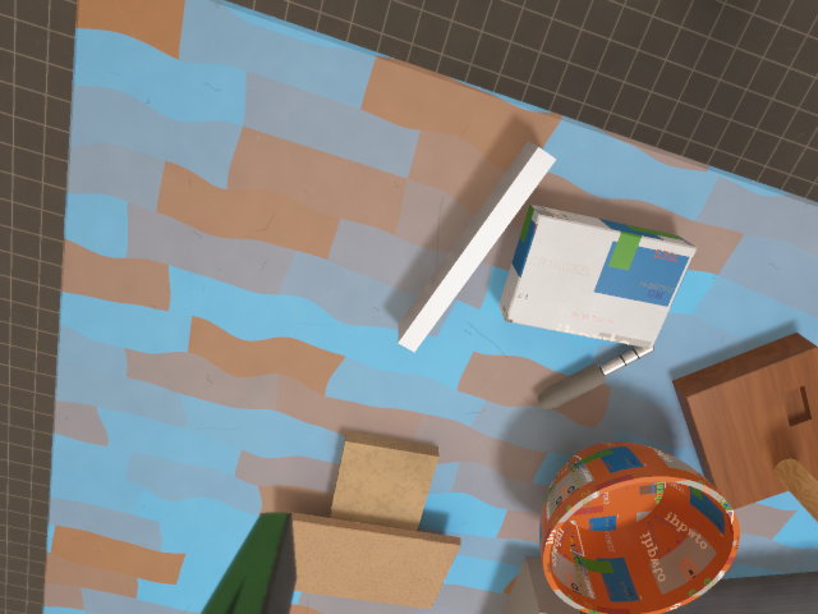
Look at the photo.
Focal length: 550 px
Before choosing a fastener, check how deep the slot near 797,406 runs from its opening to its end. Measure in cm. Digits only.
0.5
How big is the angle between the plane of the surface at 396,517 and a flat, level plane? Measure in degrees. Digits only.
0
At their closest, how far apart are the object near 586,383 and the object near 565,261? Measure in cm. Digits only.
0.5
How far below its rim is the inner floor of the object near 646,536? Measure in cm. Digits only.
4.6
